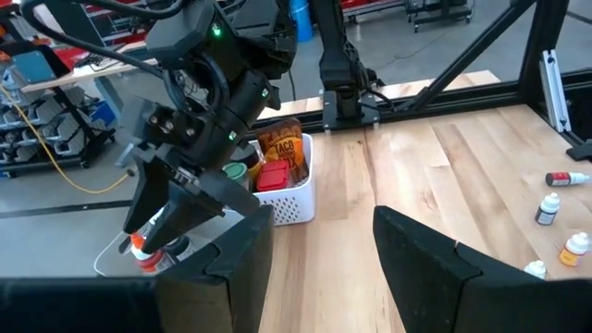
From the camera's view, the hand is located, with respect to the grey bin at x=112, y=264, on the right.
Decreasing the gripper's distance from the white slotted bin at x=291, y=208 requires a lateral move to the left.
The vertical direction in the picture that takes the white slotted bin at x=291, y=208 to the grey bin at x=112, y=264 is down.
